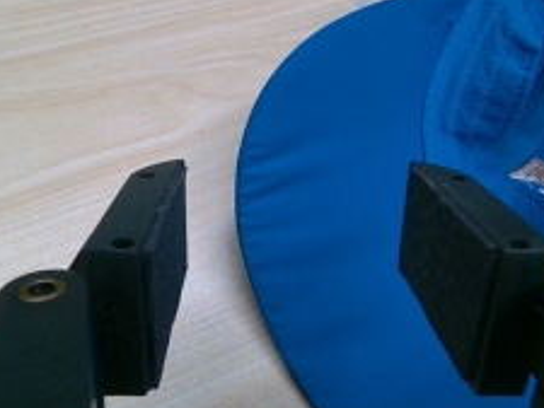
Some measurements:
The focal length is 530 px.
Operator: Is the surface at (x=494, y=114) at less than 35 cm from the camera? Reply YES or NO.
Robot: YES
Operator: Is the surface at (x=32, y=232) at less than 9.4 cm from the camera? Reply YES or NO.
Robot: NO
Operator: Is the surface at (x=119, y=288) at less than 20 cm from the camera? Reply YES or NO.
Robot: YES
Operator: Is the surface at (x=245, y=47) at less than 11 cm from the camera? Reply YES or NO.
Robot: NO
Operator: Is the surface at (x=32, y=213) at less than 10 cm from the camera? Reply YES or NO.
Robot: NO
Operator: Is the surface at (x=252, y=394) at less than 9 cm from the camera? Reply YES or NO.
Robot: NO
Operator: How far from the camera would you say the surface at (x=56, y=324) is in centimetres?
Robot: Approx. 6.6 cm
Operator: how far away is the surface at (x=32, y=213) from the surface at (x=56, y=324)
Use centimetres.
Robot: Approx. 11.2 cm
